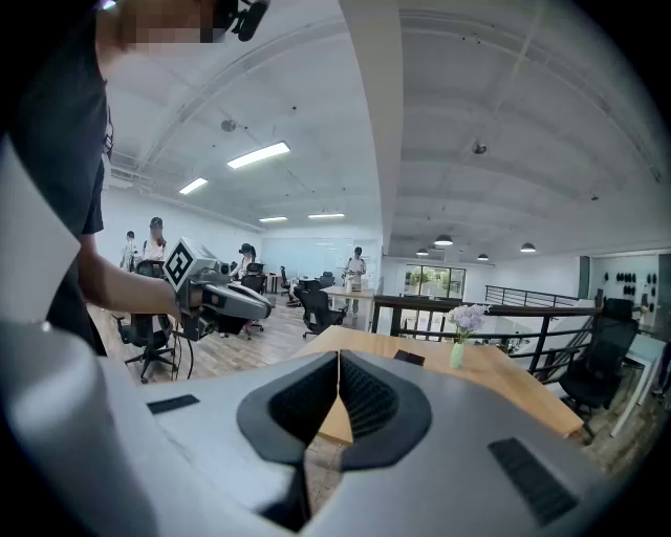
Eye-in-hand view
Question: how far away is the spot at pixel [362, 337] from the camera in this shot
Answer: 98.4 centimetres

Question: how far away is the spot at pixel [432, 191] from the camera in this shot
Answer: 364.9 centimetres

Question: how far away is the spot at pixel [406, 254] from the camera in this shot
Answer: 606.6 centimetres

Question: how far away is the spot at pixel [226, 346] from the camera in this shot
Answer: 188.7 centimetres

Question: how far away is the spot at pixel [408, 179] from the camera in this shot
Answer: 340.5 centimetres

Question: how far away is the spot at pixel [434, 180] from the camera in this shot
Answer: 322.2 centimetres

